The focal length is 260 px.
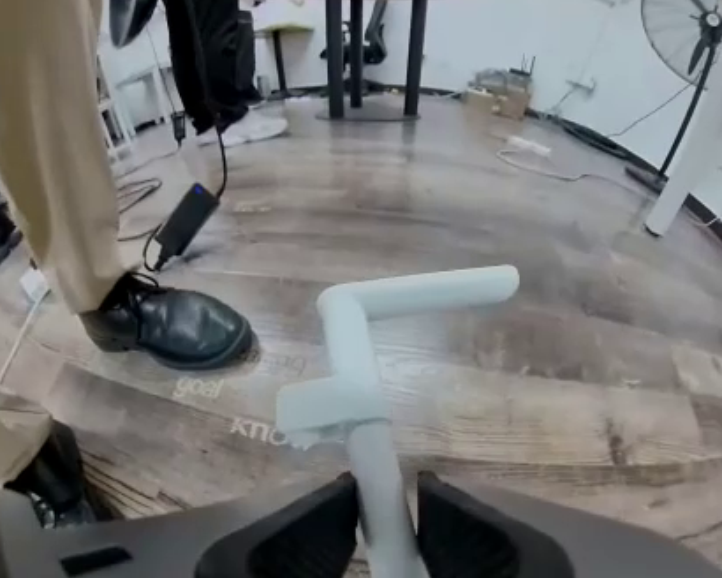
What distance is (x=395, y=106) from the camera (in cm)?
152.1

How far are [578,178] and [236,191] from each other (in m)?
1.038

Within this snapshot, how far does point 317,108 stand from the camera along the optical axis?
1.502 metres

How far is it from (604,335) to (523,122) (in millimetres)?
2118

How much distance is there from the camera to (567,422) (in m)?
0.188

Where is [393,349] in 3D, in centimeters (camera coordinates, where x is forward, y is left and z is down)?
(26.2, -3.3, 6.1)

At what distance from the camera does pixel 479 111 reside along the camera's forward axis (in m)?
1.738

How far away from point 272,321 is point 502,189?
584 millimetres

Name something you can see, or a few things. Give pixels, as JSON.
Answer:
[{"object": "pole", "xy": [379, 506]}, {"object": "handle", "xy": [402, 302]}]

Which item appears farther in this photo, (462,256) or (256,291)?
(462,256)

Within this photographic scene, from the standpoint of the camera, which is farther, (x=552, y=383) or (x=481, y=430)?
(x=552, y=383)

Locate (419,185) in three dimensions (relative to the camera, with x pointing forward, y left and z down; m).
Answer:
(0.563, -0.122, -0.225)

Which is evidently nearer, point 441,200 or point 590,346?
point 590,346

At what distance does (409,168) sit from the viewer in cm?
64.9

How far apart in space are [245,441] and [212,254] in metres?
0.308

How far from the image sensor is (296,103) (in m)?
1.791

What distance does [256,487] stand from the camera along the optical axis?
0.569ft

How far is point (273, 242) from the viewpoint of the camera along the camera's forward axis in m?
0.416
